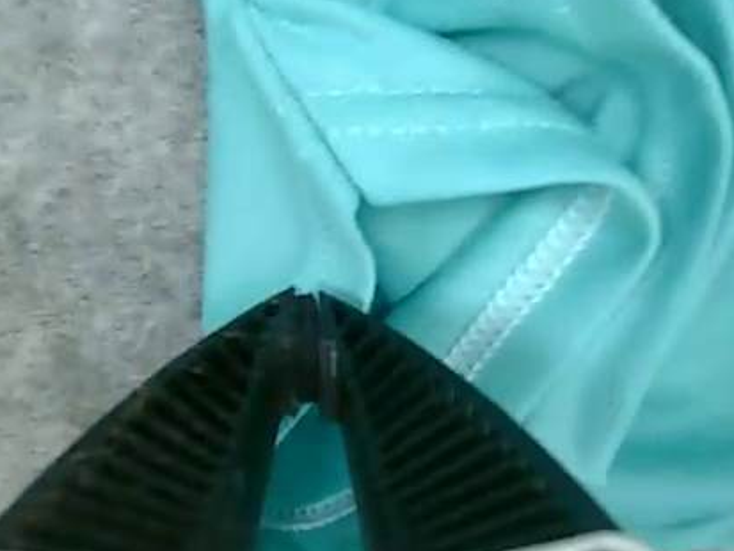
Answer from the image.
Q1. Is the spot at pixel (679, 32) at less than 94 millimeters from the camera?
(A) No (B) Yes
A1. A

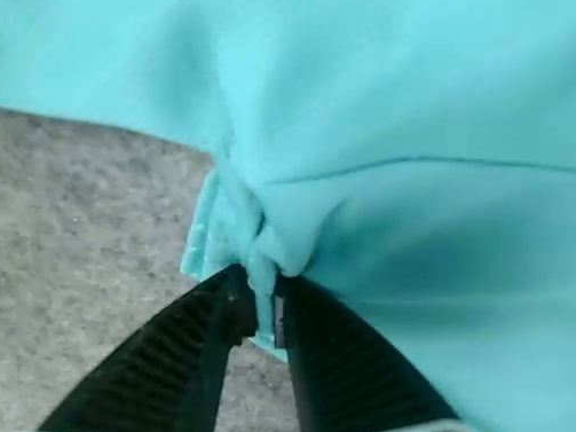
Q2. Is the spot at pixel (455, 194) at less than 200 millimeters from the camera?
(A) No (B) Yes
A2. B

